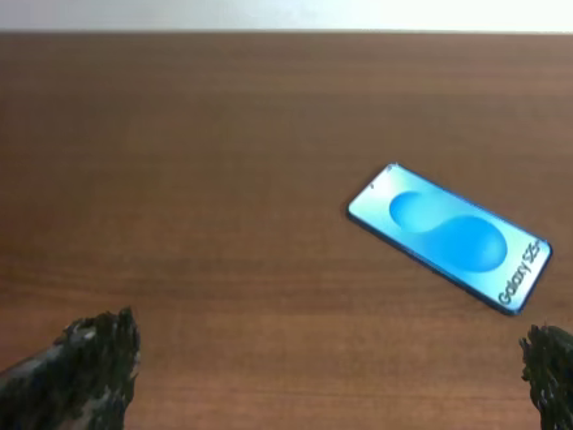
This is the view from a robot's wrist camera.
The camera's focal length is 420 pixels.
Operator: Actual length of the phone at pixel (447, 232), please. A rough figure will do.
Robot: 16 cm
Operator: Guess how far the phone at pixel (447, 232) is from the lens. A rough figure will do.
Robot: 35 cm
